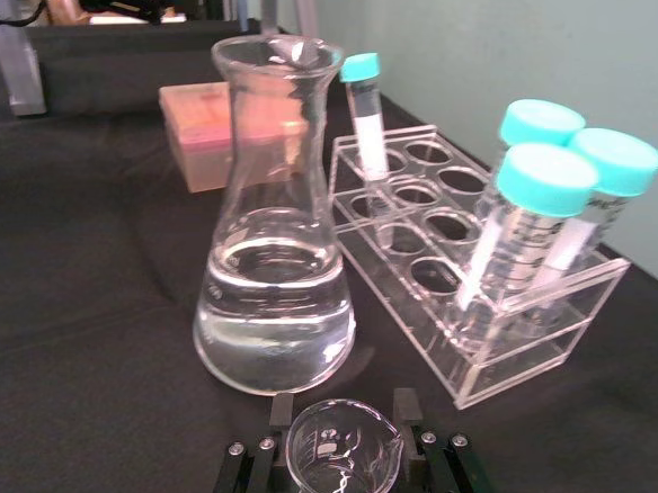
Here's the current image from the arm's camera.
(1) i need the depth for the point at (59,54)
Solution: 55.8 centimeters
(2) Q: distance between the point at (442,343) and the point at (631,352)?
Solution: 12.1 centimeters
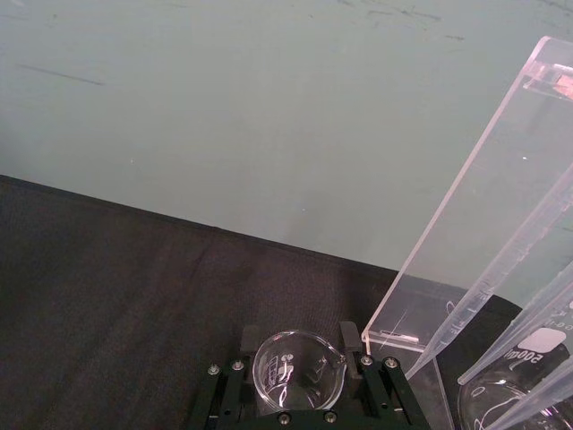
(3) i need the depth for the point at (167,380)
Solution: 19.3 centimeters
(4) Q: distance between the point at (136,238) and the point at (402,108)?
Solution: 39.8 centimeters
